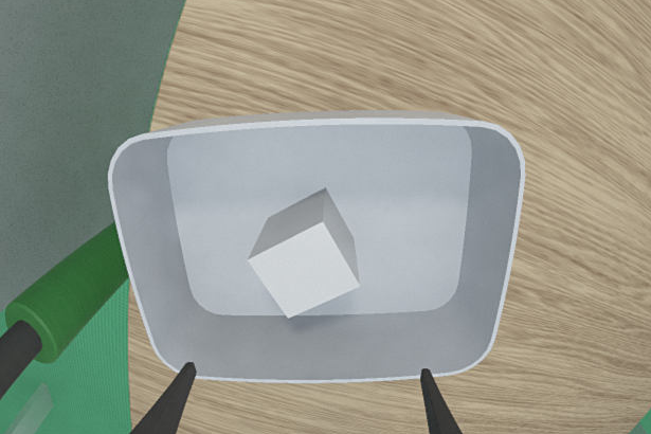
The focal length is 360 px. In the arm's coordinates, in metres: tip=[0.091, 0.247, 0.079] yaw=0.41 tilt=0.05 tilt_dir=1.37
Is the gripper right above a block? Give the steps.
Block: at (306, 254)
Spot straight below the gripper: (313, 274)
Offset right in the image ≈ -0.004 m
Offset up in the image ≈ 0.013 m
Image right, in the arm's axes = (cos(yaw), sin(yaw)) = (cos(0.41), sin(0.41)) = (0.917, 0.399)
Image up, in the arm's axes = (-sin(yaw), cos(yaw)) = (-0.399, 0.917)
Move = offset right * image right + offset up * image up = -0.004 * (0.917, 0.399) + 0.013 * (-0.399, 0.917) = (-0.009, 0.010) m
Goal = tip + move = (0.091, 0.247) + (-0.009, 0.010) = (0.082, 0.257) m
Length of the move = sqrt((-0.009)^2 + 0.010^2) = 0.013 m
Lined up (within 0.02 m)? 0.013 < 0.02, so yes
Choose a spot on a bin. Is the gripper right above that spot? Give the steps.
Bin: at (395, 213)
Spot straight below the gripper: (313, 274)
Offset right in the image ≈ 0.058 m
Offset up in the image ≈ 0.012 m
Image right, in the arm's axes = (cos(yaw), sin(yaw)) = (cos(0.41), sin(0.41)) = (0.917, 0.399)
Image up, in the arm's axes = (-sin(yaw), cos(yaw)) = (-0.399, 0.917)
Move = offset right * image right + offset up * image up = 0.058 * (0.917, 0.399) + 0.012 * (-0.399, 0.917) = (0.048, 0.034) m
Goal = tip + move = (0.091, 0.247) + (0.048, 0.034) = (0.139, 0.281) m
Length of the move = sqrt(0.048^2 + 0.034^2) = 0.059 m
Lined up (within 0.02 m)? 0.059 >= 0.02, so no
